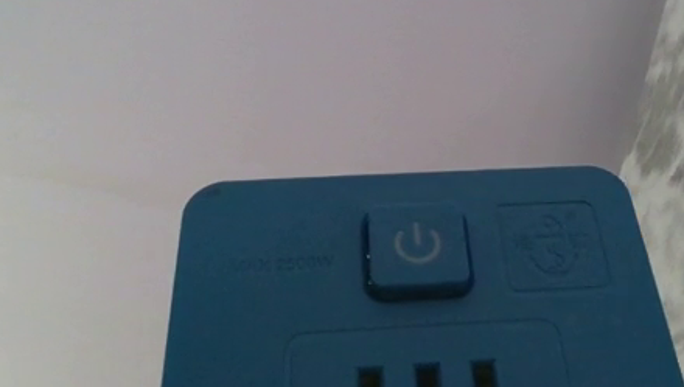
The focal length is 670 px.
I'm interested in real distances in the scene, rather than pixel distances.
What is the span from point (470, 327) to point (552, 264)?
14 millimetres

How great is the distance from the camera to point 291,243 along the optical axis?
3.40 inches

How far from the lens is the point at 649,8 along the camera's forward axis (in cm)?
68.0

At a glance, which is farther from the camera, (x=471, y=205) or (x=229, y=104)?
(x=229, y=104)

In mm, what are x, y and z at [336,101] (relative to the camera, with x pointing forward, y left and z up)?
(619, 2, 82)

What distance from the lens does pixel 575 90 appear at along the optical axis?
0.672m

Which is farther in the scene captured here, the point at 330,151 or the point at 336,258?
the point at 330,151

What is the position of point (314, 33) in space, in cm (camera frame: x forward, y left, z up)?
(60.9, 2.1, 14.0)

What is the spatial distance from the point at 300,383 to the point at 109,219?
1.784 ft

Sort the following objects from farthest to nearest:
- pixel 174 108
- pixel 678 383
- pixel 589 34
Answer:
1. pixel 589 34
2. pixel 174 108
3. pixel 678 383

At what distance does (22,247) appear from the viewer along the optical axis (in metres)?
0.575

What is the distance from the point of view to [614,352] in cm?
7.7

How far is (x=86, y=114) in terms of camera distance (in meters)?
0.575

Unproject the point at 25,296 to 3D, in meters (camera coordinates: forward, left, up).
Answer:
(0.580, 0.257, -0.086)

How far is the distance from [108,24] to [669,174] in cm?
48.7

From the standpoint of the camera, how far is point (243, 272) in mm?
84

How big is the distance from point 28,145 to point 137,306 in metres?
0.156

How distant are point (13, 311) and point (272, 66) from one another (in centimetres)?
29.6

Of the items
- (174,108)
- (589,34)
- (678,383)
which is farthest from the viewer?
(589,34)

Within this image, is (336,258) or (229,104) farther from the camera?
(229,104)

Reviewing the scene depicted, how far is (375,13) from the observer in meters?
0.619

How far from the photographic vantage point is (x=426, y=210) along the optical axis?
8.5 centimetres
